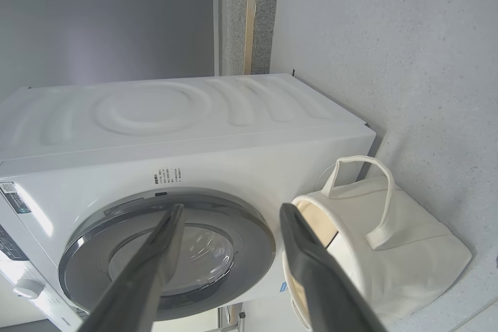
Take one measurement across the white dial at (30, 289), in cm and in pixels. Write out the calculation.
True size ~ 5.4 cm
Edge pixels: (17, 282), (39, 294)
Size in pixels = sqrt((39 - 17)**2 + (294 - 282)**2) = 25 px
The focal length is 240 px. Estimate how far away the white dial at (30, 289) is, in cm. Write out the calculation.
Depth = focal length * true size / size in pixels = 240 * 5.4 / 25 = 51.8 cm
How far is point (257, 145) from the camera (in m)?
0.457
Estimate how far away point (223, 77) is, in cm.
77.5
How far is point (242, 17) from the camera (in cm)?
94.0
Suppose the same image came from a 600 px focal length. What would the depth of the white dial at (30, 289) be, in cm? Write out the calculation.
Depth = focal length * true size / size in pixels = 600 * 5.4 / 25 = 129.6 cm
